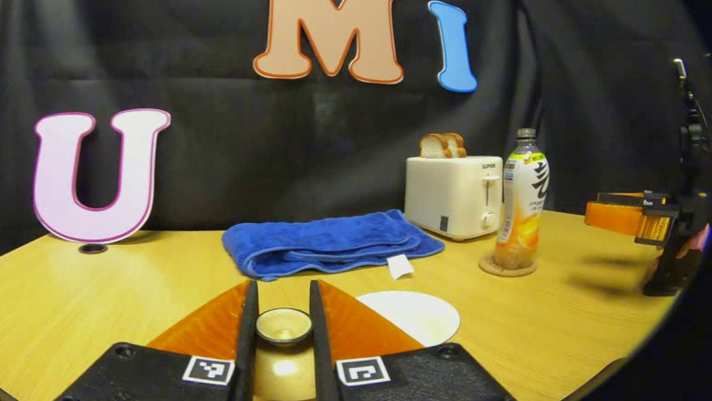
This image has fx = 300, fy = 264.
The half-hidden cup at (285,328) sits 11.2 centimeters from the camera.
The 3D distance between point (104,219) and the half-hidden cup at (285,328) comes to 53.6 centimeters.
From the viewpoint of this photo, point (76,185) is 42.2 centimeters away.
